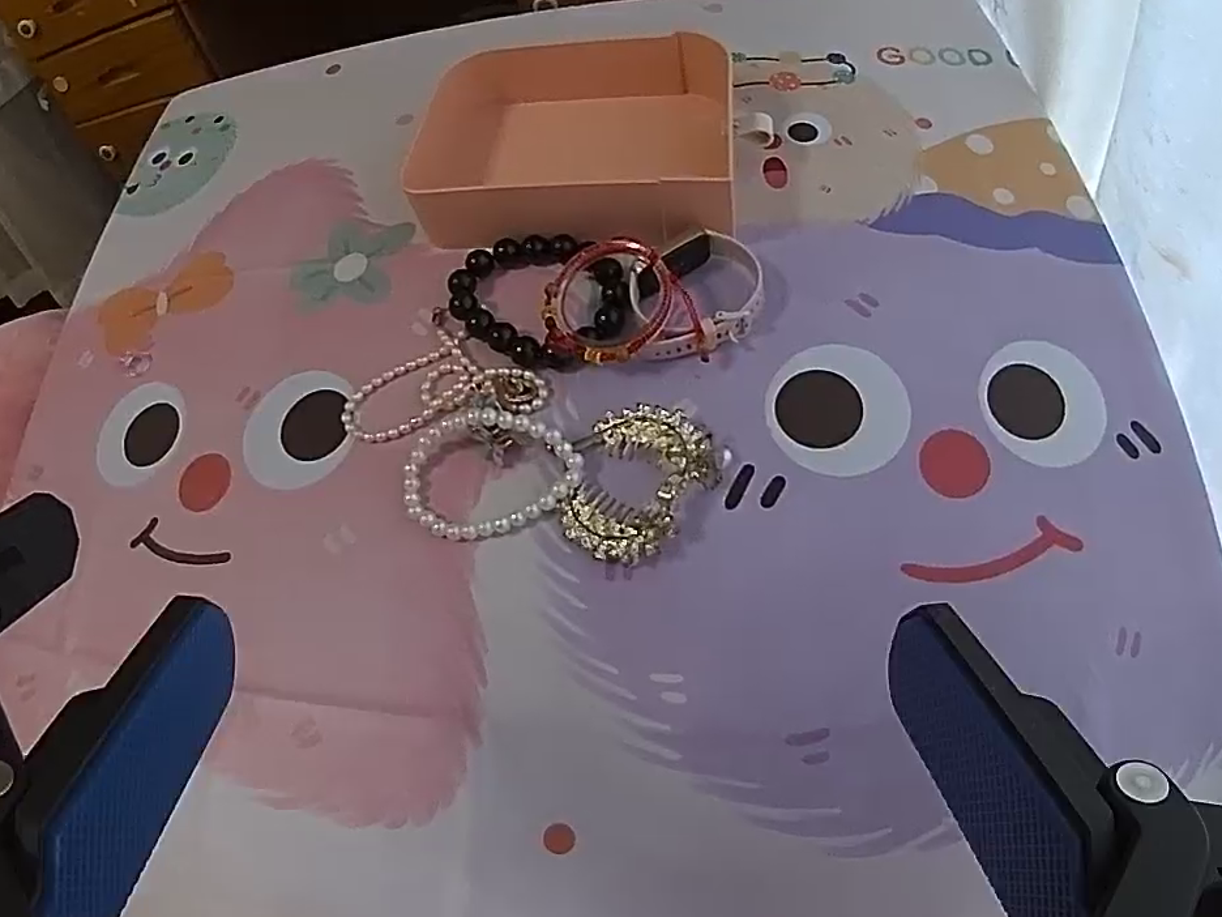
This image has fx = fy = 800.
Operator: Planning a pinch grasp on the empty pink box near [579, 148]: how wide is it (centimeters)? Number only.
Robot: 18.7
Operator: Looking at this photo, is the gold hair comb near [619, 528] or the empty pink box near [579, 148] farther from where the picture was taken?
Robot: empty pink box
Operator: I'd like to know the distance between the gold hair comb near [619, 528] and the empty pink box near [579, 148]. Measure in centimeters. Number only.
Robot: 24.6
